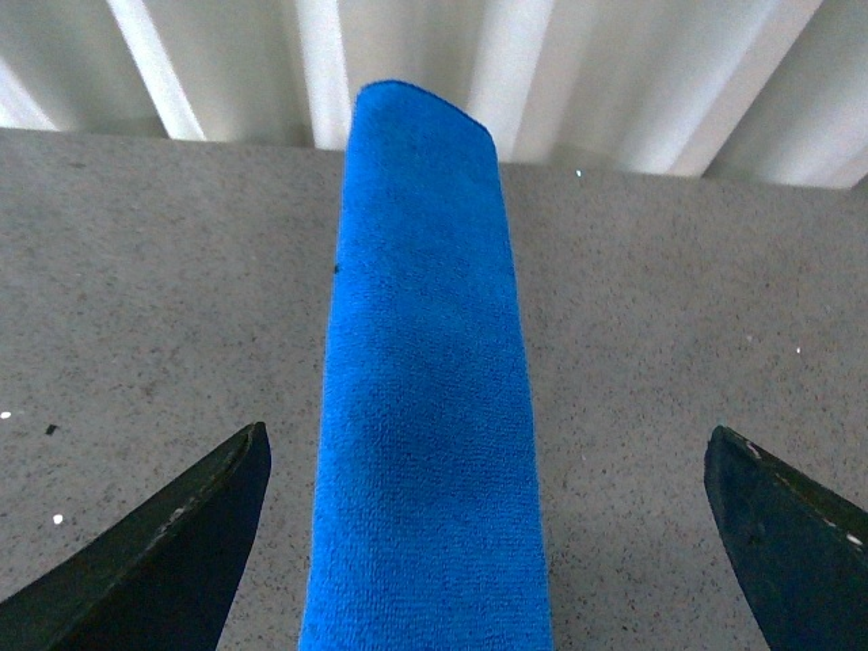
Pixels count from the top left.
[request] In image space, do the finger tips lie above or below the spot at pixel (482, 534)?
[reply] above
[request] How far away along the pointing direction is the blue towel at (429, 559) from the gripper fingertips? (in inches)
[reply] approximately 2.2 inches
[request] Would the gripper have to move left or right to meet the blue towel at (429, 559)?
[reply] left
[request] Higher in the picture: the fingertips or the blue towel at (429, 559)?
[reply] the fingertips
